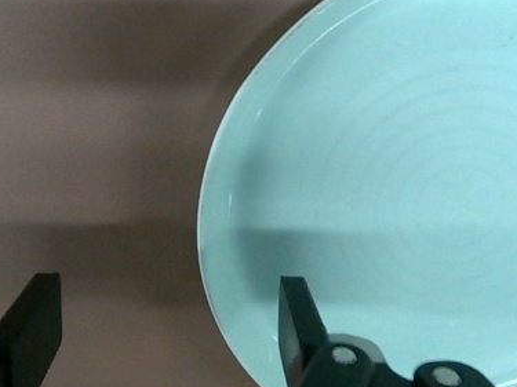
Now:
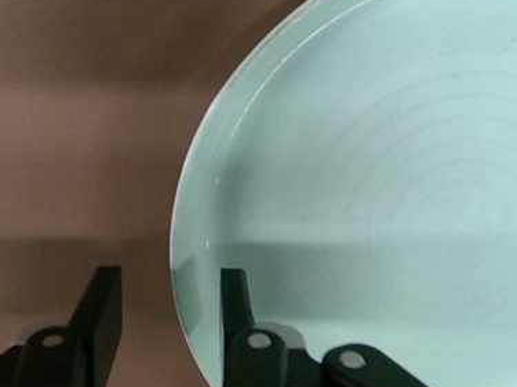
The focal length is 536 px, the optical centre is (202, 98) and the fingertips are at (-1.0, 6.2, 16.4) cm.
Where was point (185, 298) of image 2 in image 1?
[212, 281]
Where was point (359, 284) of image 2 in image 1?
[369, 264]
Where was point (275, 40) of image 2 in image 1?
[295, 35]
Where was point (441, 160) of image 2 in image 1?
[443, 146]
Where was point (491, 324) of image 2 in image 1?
[488, 301]
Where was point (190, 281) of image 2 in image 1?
[214, 264]
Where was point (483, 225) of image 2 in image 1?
[481, 206]
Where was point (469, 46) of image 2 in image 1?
[470, 42]
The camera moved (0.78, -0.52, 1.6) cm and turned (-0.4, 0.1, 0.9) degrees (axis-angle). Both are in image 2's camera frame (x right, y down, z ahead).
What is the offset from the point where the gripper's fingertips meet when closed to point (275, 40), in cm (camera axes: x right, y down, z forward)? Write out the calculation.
Match in image 1: (295, 35)
Lens distortion: small
Corrected for the turn = (295, 35) rotated by (0.4, -0.1, -0.9) degrees = (293, 30)
Shift in x = 293 - 275 = 18 px
Pixels from centre = 293 - 202 = 91 px
Depth = (focal length * move right - pixels from centre * move ahead) / shift = (536 * 0.78 - 91 * 1.6) / 18 = (418.08 - 145.6) / 18 = 272.48 / 18 = 15.1 cm
Right of the camera = (x - centre x) * depth / focal length = (275 - 202) * 15.1 / 536 = 2.1 cm
Down from the camera = (y - centre y) * depth / focal length = (40 - 98) * 15.1 / 536 = -1.6 cm
Offset = (right, down, depth) - fingertips = (2.1, -1.6, 15.1) - (-1.0, 6.2, 16.4) = (3.1, -7.8, -1.3) cm
Between the fingers? no
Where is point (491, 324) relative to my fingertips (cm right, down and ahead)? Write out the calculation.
Match in image 1: (488, 301)
Lens distortion: small
Corrected for the turn = (488, 301) rotated by (0.4, -0.1, -0.9) degrees = (489, 292)
Shift in y = 292 - 324 = -32 px
Pixels from centre = 292 - 98 = 194 px
Depth = (focal length * move down - pixels from centre * move ahead) / shift = (536 * (-0.52) - 194 * 1.6) / (-32) = (-278.72 - 310.4) / (-32) = -589.12 / (-32) = 18.4 cm
Right of the camera: about 10.0 cm
Down from the camera: about 7.9 cm
Offset = (right, down, depth) - fingertips = (10.0, 7.9, 18.4) - (-1.0, 6.2, 16.4) = (11.0, 1.7, 2.0) cm
Between the fingers? no
